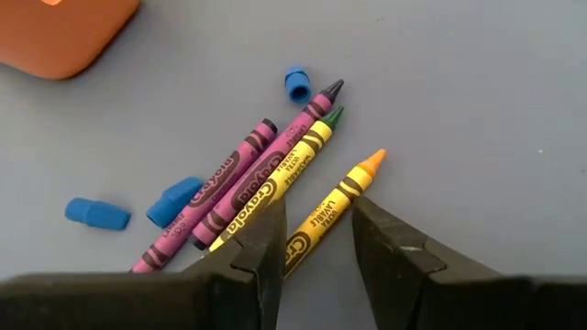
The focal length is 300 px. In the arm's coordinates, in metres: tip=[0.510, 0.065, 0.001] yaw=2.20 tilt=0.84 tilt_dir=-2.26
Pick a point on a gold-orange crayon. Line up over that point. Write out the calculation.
Gold-orange crayon: at (335, 202)
Spot straight below the gripper: (323, 214)
Error right in the image ~ 0.005 m
Error up in the image ~ 0.004 m
Image right, in the arm's axes = (cos(yaw), sin(yaw)) = (cos(2.20), sin(2.20)) = (-0.589, 0.808)
Image up, in the arm's axes = (-sin(yaw), cos(yaw)) = (-0.808, -0.589)
Move = error right * image right + error up * image up = 0.005 * (-0.589, 0.808) + 0.004 * (-0.808, -0.589) = (-0.006, 0.002) m
Goal = tip + move = (0.510, 0.065) + (-0.006, 0.002) = (0.504, 0.067) m
Length of the move = sqrt((-0.006)**2 + 0.002**2) = 0.006 m
Lined up before moving (within 0.02 m)? 0.006 < 0.02, so yes
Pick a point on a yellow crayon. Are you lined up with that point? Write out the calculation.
Yellow crayon: at (298, 157)
Spot straight below the gripper: (323, 214)
Error right in the image ~ -0.009 m
Error up in the image ~ 0.022 m
Image right, in the arm's axes = (cos(yaw), sin(yaw)) = (cos(2.20), sin(2.20)) = (-0.589, 0.808)
Image up, in the arm's axes = (-sin(yaw), cos(yaw)) = (-0.808, -0.589)
Move = error right * image right + error up * image up = -0.009 * (-0.589, 0.808) + 0.022 * (-0.808, -0.589) = (-0.012, -0.020) m
Goal = tip + move = (0.510, 0.065) + (-0.012, -0.020) = (0.498, 0.045) m
Length of the move = sqrt((-0.012)**2 + (-0.020)**2) = 0.023 m
Lined up (within 0.02 m)? 0.023 >= 0.02, so no
